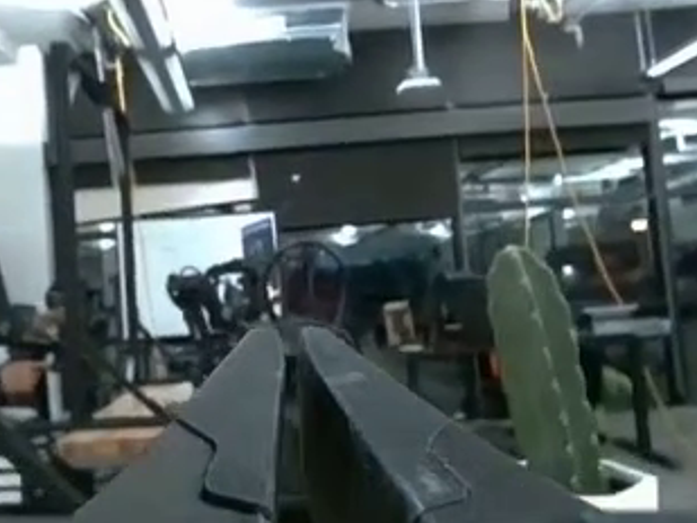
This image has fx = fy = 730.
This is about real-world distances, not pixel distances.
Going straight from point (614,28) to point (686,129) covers 0.803 m.
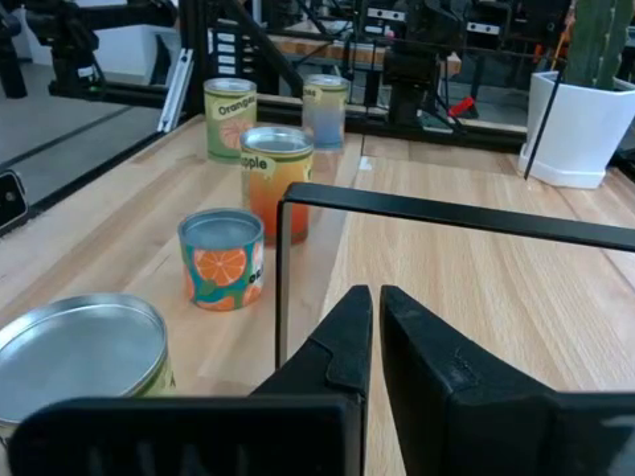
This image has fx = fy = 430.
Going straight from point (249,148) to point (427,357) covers 0.331 m.
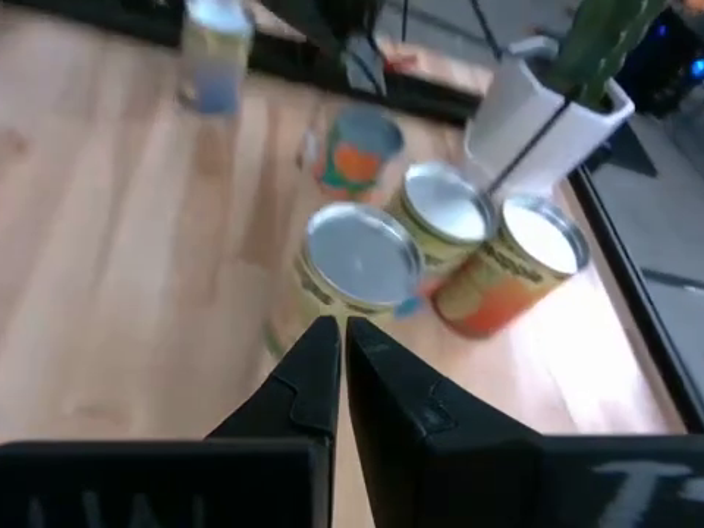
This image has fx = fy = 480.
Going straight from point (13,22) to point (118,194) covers 0.260 m.
